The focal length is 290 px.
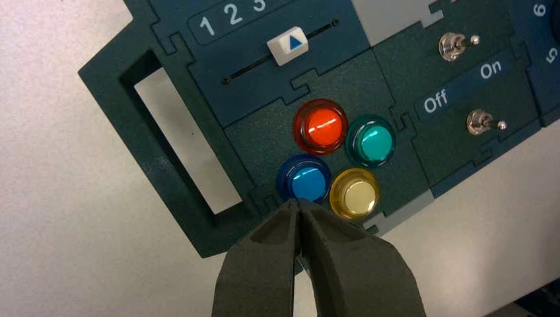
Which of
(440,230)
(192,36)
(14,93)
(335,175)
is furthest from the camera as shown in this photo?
(440,230)

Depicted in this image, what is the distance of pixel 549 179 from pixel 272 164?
36.0 centimetres

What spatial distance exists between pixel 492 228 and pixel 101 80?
389 millimetres

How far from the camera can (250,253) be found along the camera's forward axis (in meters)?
0.08

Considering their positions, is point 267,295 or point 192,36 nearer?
point 267,295

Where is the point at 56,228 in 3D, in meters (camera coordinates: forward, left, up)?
(0.223, 0.175, -0.054)

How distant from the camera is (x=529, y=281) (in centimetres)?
33.9

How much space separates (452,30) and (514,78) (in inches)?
2.07

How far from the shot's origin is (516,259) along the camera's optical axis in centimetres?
33.0

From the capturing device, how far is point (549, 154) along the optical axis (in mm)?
321

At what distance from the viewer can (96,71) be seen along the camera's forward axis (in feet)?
0.44

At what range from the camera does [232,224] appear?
155mm

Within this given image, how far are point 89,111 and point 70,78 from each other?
27 millimetres

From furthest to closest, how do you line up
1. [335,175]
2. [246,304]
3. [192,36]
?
[335,175] > [192,36] > [246,304]

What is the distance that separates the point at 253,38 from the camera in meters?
0.14

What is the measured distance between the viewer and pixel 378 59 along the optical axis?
5.95 inches

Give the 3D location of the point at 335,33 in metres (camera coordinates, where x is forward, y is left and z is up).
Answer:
(0.144, -0.028, 0.064)

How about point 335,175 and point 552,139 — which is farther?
point 552,139

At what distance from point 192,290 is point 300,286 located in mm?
99

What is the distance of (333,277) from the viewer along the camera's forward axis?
79mm

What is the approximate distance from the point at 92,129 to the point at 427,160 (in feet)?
0.78

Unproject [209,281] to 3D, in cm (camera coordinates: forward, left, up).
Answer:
(25.6, 6.2, -11.0)

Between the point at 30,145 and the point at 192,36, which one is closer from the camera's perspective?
the point at 192,36
